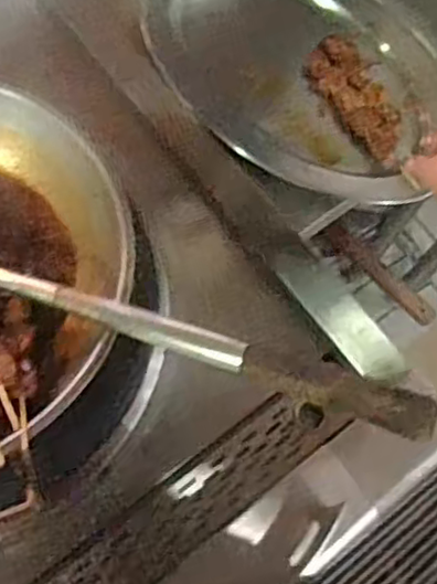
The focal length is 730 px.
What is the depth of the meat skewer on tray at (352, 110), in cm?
76.5
